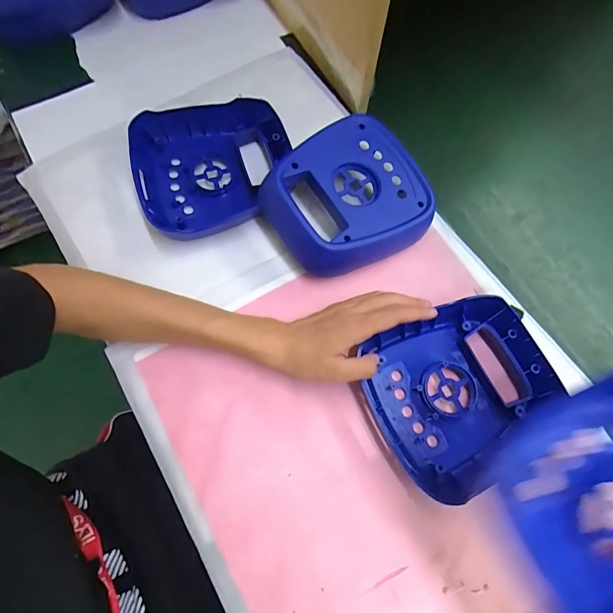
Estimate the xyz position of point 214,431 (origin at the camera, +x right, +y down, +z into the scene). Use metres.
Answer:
(-0.091, 0.124, 0.365)

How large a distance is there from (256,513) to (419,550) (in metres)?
0.155

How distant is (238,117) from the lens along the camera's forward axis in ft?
1.532

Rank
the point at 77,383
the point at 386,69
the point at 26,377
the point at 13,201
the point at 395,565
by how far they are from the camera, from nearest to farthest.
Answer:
the point at 395,565 → the point at 26,377 → the point at 77,383 → the point at 386,69 → the point at 13,201

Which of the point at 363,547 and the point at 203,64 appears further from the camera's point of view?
the point at 203,64

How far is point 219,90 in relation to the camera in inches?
22.74

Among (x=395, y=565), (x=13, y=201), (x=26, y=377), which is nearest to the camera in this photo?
(x=395, y=565)

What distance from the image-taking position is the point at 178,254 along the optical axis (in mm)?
427

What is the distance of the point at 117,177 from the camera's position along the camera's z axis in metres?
0.436

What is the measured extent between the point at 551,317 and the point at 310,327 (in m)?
0.298

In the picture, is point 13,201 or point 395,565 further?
point 13,201

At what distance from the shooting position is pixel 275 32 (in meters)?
0.613

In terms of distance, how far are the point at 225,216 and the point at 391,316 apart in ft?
0.731

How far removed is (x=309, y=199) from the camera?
1.475 ft

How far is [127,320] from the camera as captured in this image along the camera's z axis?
1.136 feet

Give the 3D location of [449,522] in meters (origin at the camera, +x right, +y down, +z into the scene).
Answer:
(0.134, 0.202, 0.346)

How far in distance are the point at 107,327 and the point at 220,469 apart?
0.574 feet

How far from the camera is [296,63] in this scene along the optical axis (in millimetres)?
602

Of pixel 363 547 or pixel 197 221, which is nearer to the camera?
pixel 363 547

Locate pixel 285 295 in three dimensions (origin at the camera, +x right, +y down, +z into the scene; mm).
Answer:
(-23, -13, 413)

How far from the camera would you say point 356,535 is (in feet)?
1.122

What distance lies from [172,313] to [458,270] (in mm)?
319

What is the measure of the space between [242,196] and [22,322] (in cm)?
25.4
